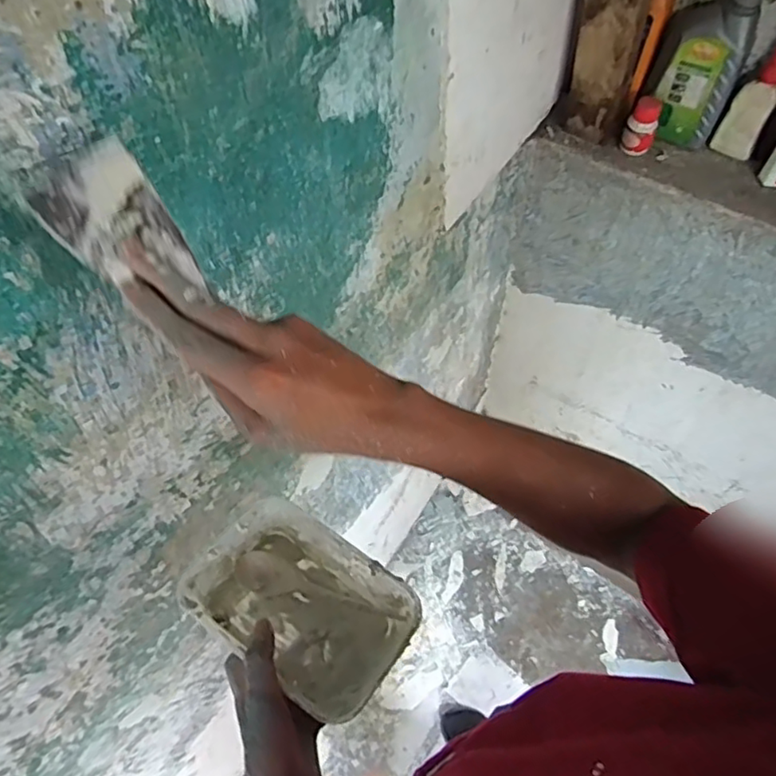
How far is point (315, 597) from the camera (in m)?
0.457
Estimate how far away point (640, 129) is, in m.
0.823
